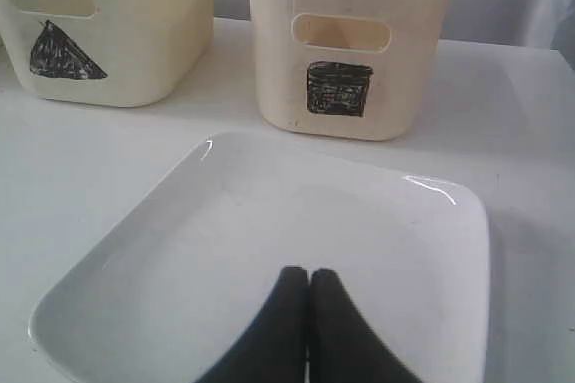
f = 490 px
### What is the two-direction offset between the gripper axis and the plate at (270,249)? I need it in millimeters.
Move 25 mm left and 105 mm down.

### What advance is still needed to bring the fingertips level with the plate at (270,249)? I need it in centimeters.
Estimated 21.2 cm.

